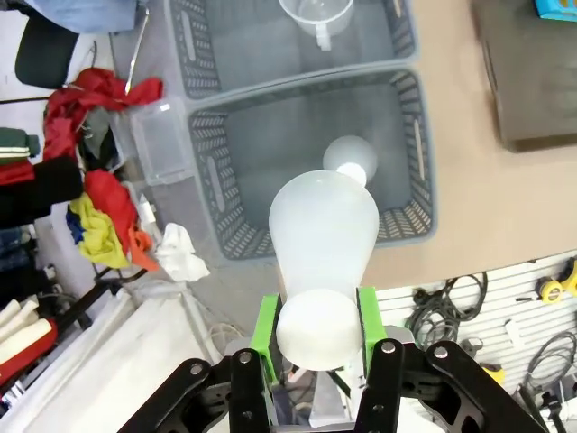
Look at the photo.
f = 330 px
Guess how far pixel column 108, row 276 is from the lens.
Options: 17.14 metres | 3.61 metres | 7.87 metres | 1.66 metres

1.66 metres

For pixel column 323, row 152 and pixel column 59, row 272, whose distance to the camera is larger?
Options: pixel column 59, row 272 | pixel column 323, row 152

pixel column 59, row 272

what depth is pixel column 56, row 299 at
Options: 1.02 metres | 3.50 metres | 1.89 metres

1.89 metres

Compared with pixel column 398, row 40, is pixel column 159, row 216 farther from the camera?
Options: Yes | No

Yes

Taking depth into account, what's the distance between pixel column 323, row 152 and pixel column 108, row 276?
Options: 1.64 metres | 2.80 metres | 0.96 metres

1.64 metres

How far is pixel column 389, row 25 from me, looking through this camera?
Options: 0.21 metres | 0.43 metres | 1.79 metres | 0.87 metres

0.43 metres

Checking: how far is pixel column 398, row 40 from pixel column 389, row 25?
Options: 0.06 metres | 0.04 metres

0.06 metres

